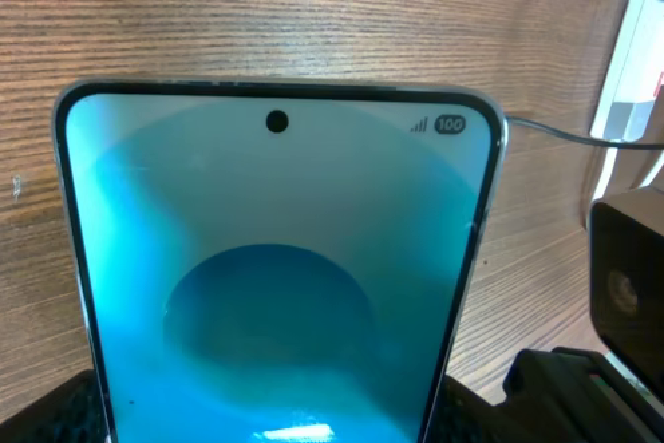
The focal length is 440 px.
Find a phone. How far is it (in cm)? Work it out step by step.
Location: (277, 202)
Opposite edges: (78, 281), (466, 281)
Apparent span = 466 − 78 = 388 px
True span ≈ 7.0 cm
Distance = focal length × true span / apparent span = 440 × 7.0 / 388 = 7.9 cm
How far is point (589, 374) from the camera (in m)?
0.130
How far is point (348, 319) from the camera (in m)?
0.082
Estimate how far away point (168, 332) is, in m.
0.082
